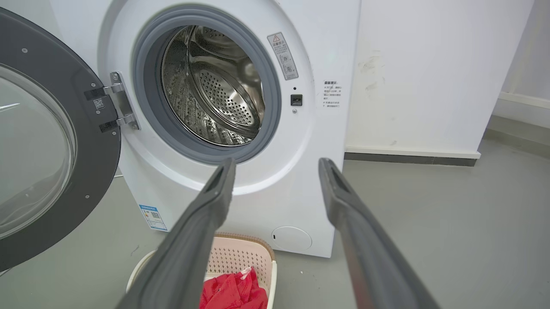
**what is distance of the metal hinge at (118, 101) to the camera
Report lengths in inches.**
19.4 inches.

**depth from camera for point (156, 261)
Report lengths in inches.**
2.4 inches.

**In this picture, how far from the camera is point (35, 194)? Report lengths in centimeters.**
39.2 centimeters.

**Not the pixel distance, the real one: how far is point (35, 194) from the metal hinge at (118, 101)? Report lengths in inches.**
9.7 inches.

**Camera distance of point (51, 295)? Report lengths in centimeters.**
59.0 centimeters.

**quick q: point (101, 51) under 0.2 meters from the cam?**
No.

